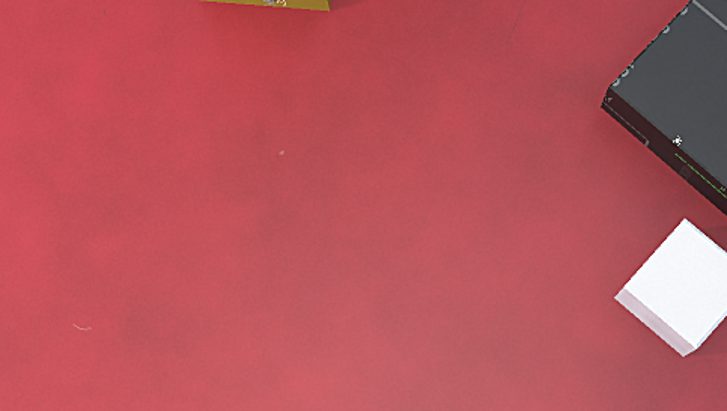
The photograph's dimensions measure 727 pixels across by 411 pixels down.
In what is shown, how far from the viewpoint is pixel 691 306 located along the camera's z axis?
516 mm

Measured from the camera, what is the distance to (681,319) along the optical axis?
0.515 metres

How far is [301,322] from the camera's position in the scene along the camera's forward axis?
1.813 feet

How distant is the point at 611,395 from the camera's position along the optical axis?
54.2cm

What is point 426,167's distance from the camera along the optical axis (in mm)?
561

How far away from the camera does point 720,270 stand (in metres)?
0.517

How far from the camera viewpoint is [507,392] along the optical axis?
54.4 cm

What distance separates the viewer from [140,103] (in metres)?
0.571
